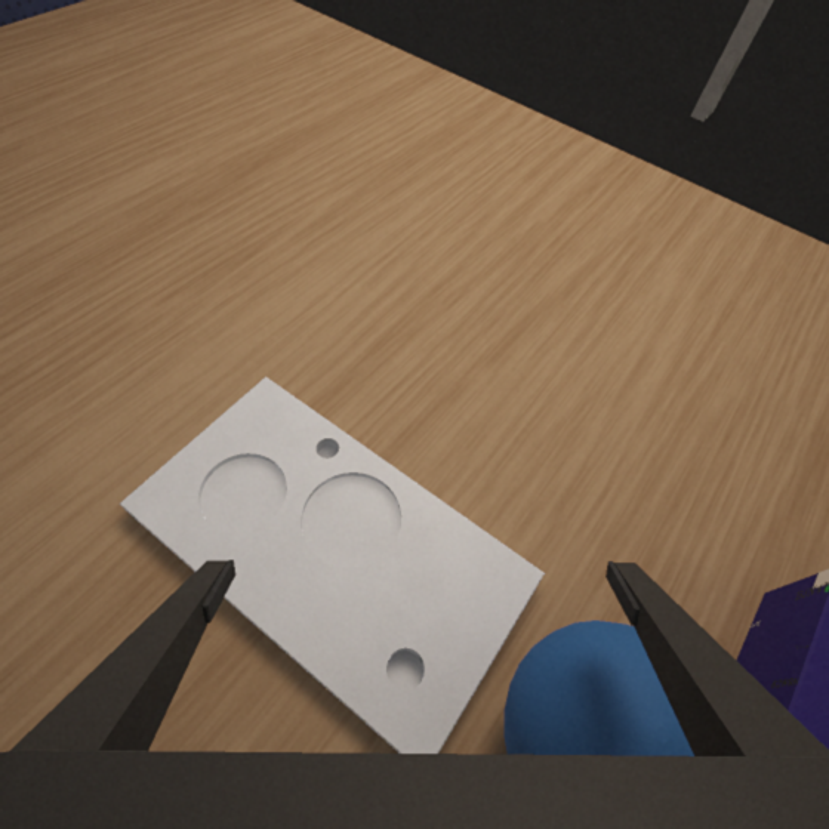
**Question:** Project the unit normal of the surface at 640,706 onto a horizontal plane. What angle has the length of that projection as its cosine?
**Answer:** 80 degrees

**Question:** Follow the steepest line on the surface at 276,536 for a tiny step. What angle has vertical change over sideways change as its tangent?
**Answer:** 0 degrees

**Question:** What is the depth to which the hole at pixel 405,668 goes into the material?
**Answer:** 8 mm

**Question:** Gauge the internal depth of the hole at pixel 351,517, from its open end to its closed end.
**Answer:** 3 mm

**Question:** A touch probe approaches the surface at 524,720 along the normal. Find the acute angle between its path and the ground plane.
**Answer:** 22 degrees

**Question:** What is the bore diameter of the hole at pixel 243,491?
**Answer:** 37 mm

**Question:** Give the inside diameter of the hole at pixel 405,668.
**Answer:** 14 mm

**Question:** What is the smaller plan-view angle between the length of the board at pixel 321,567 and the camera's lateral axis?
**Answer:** 36 degrees

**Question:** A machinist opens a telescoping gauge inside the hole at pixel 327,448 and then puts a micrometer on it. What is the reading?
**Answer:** 11 mm

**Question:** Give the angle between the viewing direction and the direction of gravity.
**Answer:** 32 degrees

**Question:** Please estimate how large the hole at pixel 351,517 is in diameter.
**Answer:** 42 mm

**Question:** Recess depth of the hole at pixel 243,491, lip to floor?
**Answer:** 3 mm

